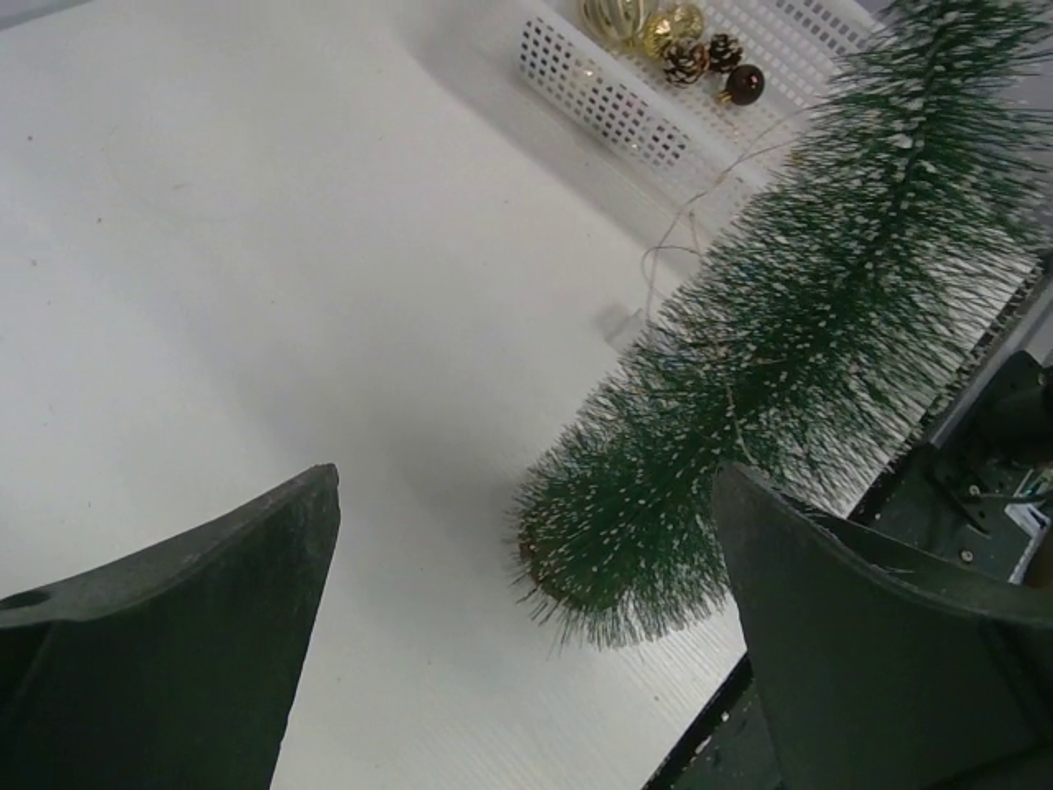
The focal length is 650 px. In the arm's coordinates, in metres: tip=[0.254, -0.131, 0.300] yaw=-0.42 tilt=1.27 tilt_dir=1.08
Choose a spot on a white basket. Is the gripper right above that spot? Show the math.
White basket: at (678, 135)
Spot straight below the gripper: (422, 591)
Offset right in the image ≈ 0.170 m
Offset up in the image ≈ 0.335 m
Image right, in the arm's axes = (cos(yaw), sin(yaw)) = (cos(-0.42), sin(-0.42)) = (0.913, -0.408)
Image up, in the arm's axes = (-sin(yaw), cos(yaw)) = (0.408, 0.913)
Move = offset right · image right + offset up · image up = 0.170 · (0.913, -0.408) + 0.335 · (0.408, 0.913) = (0.292, 0.236) m
Goal = tip + move = (0.254, -0.131) + (0.292, 0.236) = (0.546, 0.105) m
Distance to move = √(0.292² + 0.236²) = 0.375 m
Lined up (within 0.02 m)? 0.375 ≥ 0.02, so no
